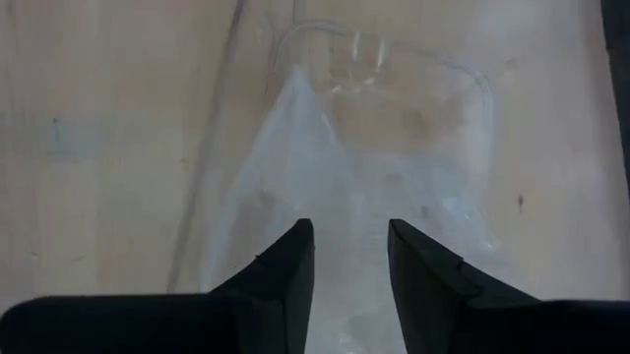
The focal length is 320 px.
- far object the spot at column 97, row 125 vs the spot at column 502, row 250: spot at column 502, row 250
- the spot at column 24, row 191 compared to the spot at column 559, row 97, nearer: spot at column 24, row 191
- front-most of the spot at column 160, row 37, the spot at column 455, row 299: spot at column 455, row 299
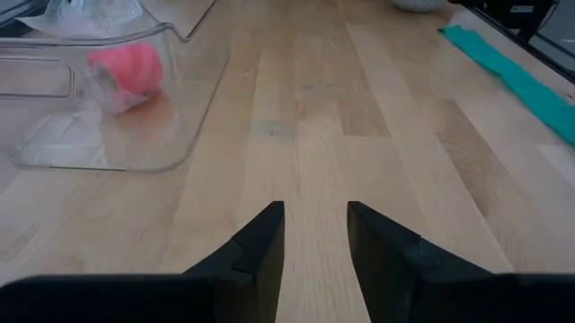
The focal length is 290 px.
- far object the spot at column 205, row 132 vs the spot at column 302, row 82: spot at column 302, row 82
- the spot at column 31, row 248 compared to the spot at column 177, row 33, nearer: spot at column 31, row 248
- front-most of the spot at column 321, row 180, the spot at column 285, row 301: spot at column 285, row 301
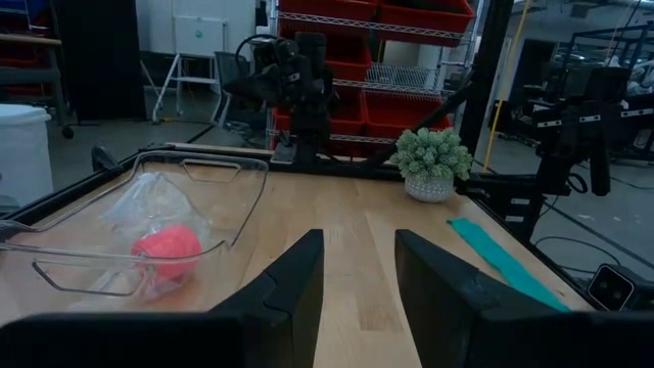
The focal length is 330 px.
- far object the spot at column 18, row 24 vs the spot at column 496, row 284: spot at column 18, row 24
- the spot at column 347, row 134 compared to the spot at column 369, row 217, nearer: spot at column 369, row 217
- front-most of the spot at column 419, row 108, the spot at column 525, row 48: spot at column 419, row 108
